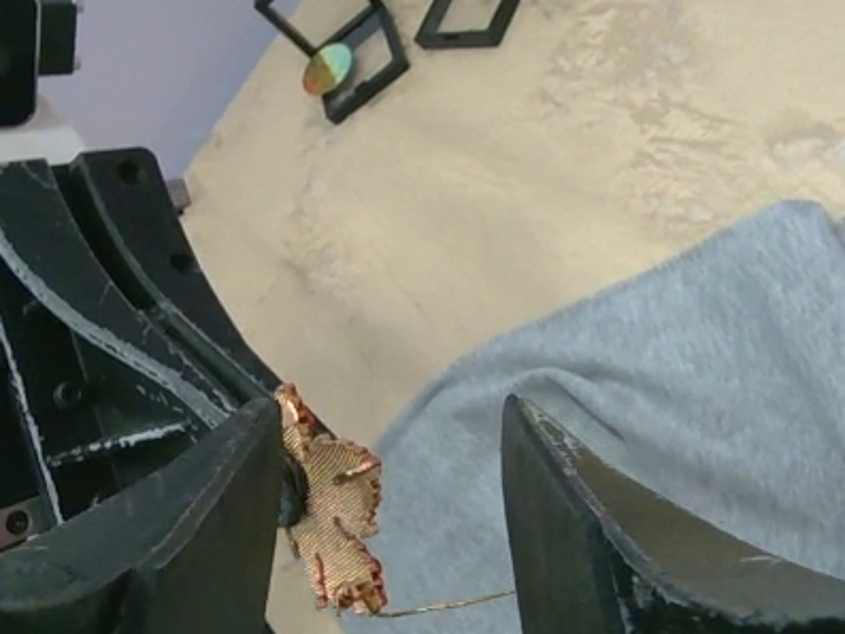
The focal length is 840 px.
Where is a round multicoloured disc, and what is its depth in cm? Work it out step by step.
Position in the image: (328, 69)
Edges: (307, 92), (349, 49)
Apparent span = sqrt((349 - 307)^2 + (92 - 49)^2) = 60 px
True span: about 4.3 cm
Depth = focal length * true span / apparent span = 840 * 4.3 / 60 = 60.2 cm
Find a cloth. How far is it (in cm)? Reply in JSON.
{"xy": [831, 386], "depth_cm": 30.6}
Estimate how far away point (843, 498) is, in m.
0.297
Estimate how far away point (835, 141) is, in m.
0.364
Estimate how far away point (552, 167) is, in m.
0.459
